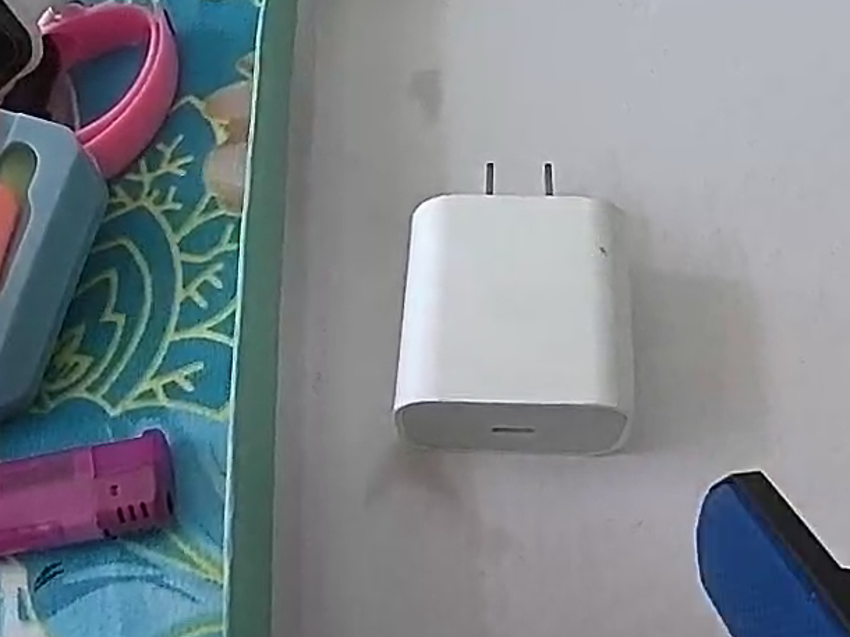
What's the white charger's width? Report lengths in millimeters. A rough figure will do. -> 40
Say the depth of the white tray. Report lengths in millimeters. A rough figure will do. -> 172
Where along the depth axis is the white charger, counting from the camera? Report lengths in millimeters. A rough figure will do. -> 143
